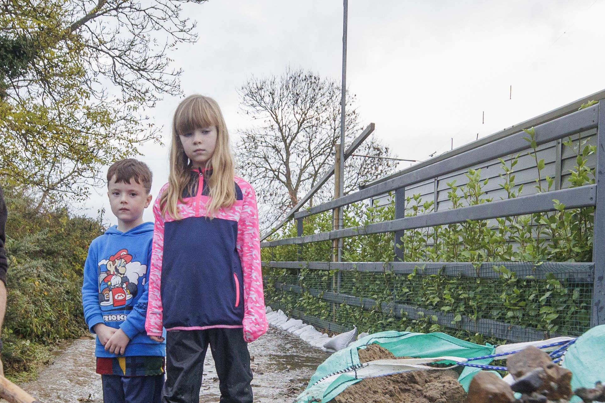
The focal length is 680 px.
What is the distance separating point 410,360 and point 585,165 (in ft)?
8.08

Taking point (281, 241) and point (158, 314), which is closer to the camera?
point (158, 314)

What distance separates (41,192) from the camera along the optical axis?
13585 mm

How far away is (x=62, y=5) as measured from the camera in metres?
13.2

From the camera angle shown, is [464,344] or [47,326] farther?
[47,326]

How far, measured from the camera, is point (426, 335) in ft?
9.47

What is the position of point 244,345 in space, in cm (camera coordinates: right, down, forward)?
(-26, 64, 294)

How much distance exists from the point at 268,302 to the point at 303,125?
1364 centimetres

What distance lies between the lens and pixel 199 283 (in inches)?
111

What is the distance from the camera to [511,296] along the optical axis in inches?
165

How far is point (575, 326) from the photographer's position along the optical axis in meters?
3.59

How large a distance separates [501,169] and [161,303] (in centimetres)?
964

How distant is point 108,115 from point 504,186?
10642 mm

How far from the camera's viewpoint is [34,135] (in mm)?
12416

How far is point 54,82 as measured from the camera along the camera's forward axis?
1316 centimetres

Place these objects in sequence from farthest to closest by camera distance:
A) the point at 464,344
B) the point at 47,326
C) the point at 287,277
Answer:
the point at 287,277 → the point at 47,326 → the point at 464,344

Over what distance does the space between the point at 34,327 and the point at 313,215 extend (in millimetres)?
4840

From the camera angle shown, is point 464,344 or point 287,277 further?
point 287,277

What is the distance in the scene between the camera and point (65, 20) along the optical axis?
526 inches

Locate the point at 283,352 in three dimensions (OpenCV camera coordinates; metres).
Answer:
(-0.21, 1.62, 7.07)

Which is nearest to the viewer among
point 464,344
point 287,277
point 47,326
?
point 464,344

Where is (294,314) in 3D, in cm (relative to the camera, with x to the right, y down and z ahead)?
(-13, 177, 1036)

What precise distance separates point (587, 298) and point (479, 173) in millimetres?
8967
